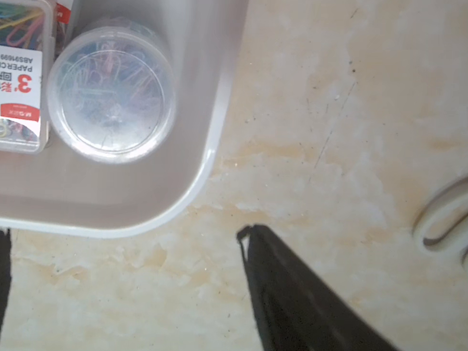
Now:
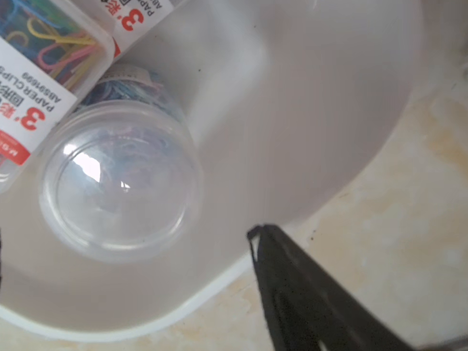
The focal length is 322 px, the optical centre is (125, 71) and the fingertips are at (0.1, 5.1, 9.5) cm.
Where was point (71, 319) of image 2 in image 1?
[142, 211]
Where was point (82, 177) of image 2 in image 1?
[82, 107]
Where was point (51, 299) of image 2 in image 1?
[121, 209]
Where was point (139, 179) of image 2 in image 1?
[122, 85]
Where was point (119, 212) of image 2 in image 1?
[125, 118]
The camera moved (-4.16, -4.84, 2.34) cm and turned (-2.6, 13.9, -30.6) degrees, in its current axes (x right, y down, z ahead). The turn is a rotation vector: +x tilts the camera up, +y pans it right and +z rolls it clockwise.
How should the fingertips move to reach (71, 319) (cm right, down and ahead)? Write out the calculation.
In image 1: (142, 211)
Lens distortion: small
Corrected for the turn = (142, 211) rotated by (2.6, -13.9, 30.6) degrees = (-5, 168)
Parallax in y = 168 - 319 = -151 px
Pixels from centre = 168 - 71 = 97 px
Depth = (focal length × move down - pixels from centre × move ahead) / parallax = (322 × (-4.84) - 97 × 2.34) / (-151) = (-1558.48 - 226.98) / (-151) = -1785.46 / (-151) = 11.8 cm
Right of the camera ≈ -2.0 cm
Down from the camera ≈ 8.4 cm
Offset = (right, down, depth) - fingertips = (-2.0, 8.4, 11.8) - (0.1, 5.1, 9.5) = (-2.1, 3.3, 2.3) cm
Would the fingertips close on that exact spot? no
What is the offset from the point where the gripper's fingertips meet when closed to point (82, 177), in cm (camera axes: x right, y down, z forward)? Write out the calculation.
In image 1: (82, 107)
Lens distortion: small
Corrected for the turn = (82, 107) rotated by (2.6, -13.9, 30.6) degrees = (-8, 45)
Parallax in y = 45 - 177 = -132 px
Pixels from centre = 45 - 71 = -26 px
Depth = (focal length × move down - pixels from centre × move ahead) / parallax = (322 × (-4.84) - (-26) × 2.34) / (-132) = (-1558.48 - (-60.84)) / (-132) = -1497.64 / (-132) = 11.3 cm
Right of the camera ≈ -1.5 cm
Down from the camera ≈ 3.5 cm
Offset = (right, down, depth) - fingertips = (-1.5, 3.5, 11.3) - (0.1, 5.1, 9.5) = (-1.6, -1.6, 1.8) cm
Would the fingertips close on that exact spot? no
